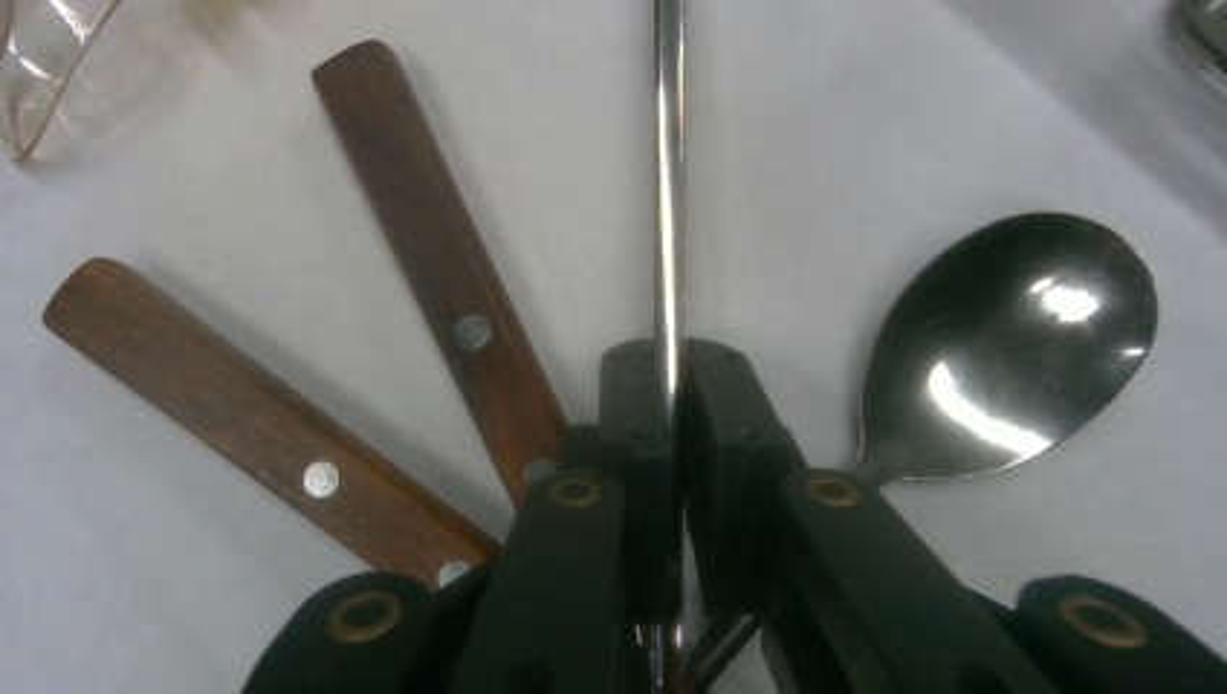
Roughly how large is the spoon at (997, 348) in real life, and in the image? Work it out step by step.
Real size ≈ 5.0 cm
Edges: (863, 438), (1135, 257)
Apparent size = √((1135 - 863)² + (438 - 257)²) = 327 px
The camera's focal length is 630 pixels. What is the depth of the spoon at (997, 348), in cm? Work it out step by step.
Depth = focal length · real size / apparent size = 630 · 5.0 / 327 = 9.6 cm
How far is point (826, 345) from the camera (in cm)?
11.4
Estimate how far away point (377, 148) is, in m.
0.114
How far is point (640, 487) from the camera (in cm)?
7.4
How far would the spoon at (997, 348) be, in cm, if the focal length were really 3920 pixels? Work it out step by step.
Depth = focal length · real size / apparent size = 3920 · 5.0 / 327 = 59.9 cm
